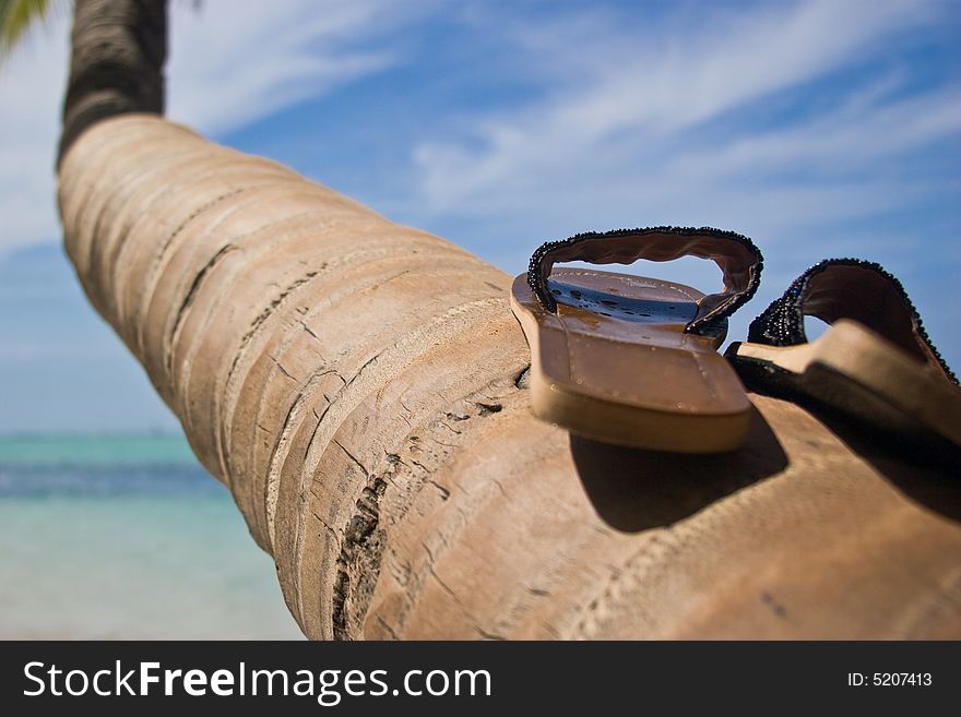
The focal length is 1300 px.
Could you tell me the width of the sandal at (x=638, y=341)?
Answer:
around 9.4 cm
Estimate the distance that separates the black beaded strap at (x=661, y=249) and the sandal at (x=638, y=341).
Answer:
around 10.0 cm
Work out how far the sandal at (x=638, y=341) is from the camera's viewpoint.
Answer:
around 50.5 cm
